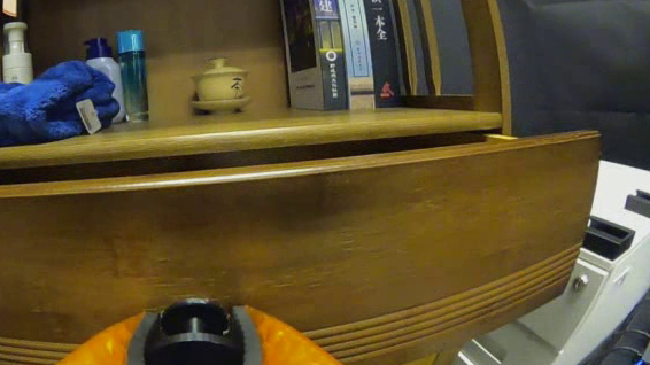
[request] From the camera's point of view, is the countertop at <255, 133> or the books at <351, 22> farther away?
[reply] books
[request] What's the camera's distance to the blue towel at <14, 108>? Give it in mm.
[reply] 218
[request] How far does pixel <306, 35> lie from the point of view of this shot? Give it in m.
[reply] 0.477
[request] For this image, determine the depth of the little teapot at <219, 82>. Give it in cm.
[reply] 49.5
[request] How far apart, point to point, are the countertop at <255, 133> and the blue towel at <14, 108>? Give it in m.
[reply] 0.199
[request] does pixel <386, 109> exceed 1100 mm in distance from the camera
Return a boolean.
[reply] False
